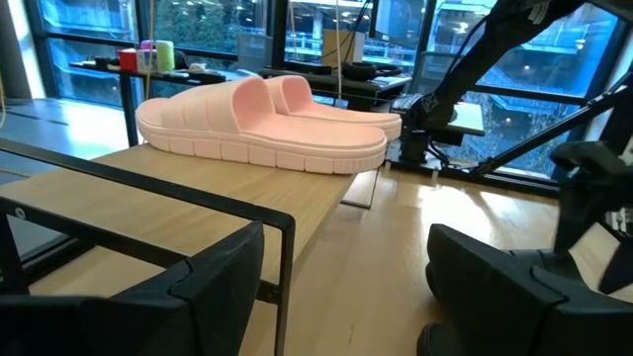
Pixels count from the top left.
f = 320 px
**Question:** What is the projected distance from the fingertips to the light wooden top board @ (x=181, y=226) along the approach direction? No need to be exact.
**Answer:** 6 cm from the fingertips.

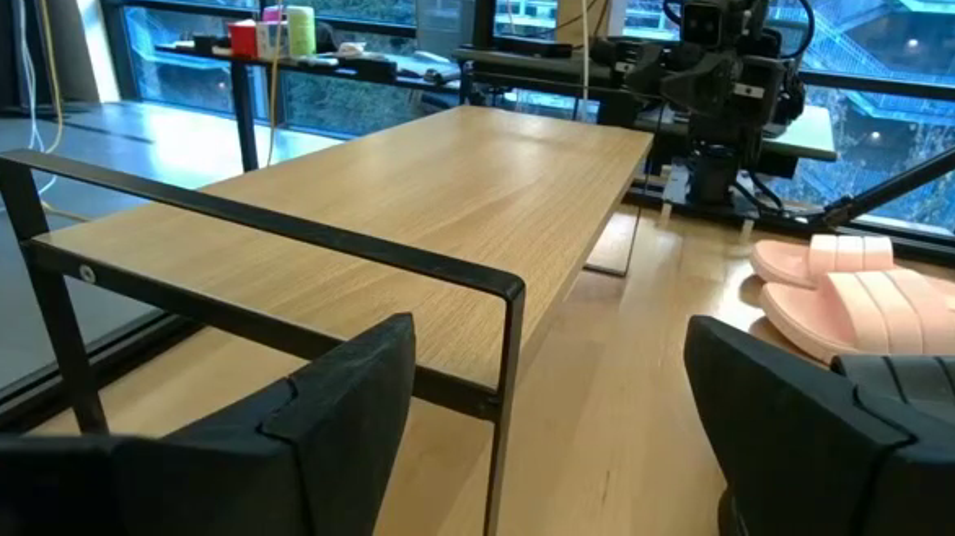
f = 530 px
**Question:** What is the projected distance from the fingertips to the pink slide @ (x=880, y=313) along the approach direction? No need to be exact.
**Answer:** 26 cm from the fingertips.

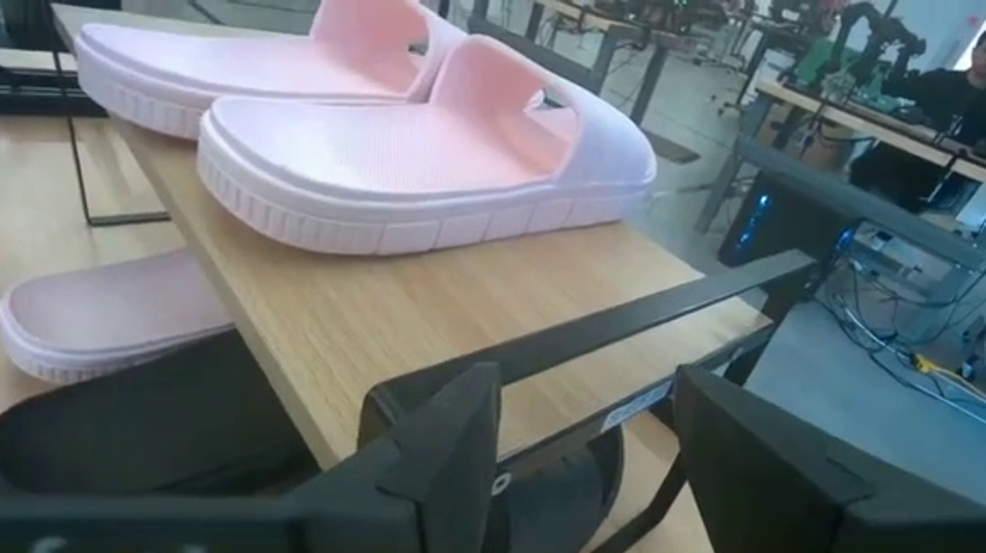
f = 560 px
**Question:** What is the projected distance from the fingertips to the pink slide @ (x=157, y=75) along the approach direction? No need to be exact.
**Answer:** 15 cm from the fingertips.

